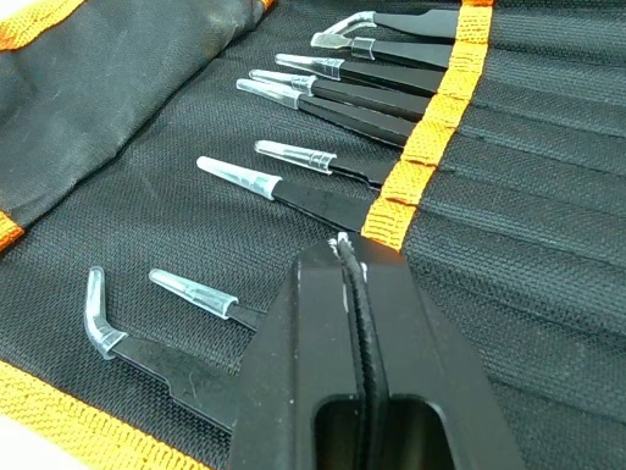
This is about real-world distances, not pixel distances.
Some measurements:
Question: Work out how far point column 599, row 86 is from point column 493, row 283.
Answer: 2.9 inches.

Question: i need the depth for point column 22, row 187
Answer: 5.1 inches.

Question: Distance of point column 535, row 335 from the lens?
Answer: 3.8 inches.

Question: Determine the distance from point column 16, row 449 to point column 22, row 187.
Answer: 2.7 inches.

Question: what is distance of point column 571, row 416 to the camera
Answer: 3.4 inches.

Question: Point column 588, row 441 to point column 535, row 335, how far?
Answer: 0.8 inches.

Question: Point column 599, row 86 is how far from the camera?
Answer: 5.2 inches.

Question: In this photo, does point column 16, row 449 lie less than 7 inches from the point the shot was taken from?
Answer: Yes.

